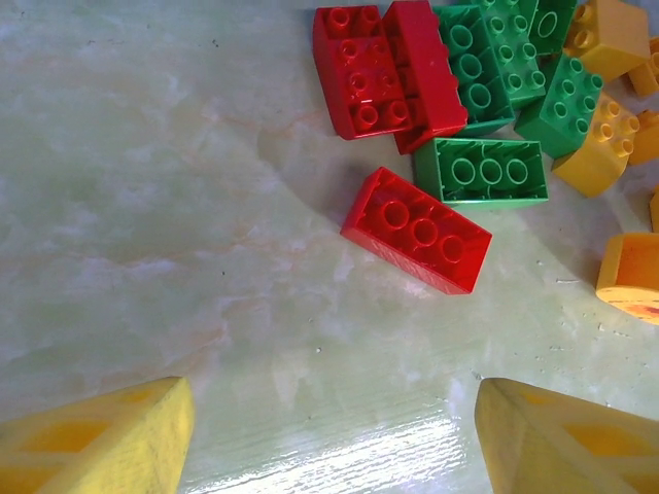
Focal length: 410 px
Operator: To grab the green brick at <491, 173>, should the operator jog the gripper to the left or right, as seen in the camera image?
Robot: Right
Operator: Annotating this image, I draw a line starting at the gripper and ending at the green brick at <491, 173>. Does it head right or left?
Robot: Right
